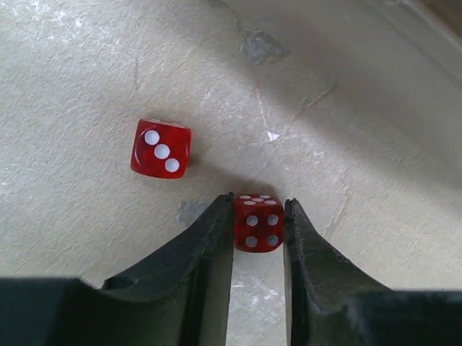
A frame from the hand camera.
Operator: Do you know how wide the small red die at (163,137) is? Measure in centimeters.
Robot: About 1.7 centimetres.
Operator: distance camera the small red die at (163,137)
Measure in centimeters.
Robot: 12.6 centimetres.
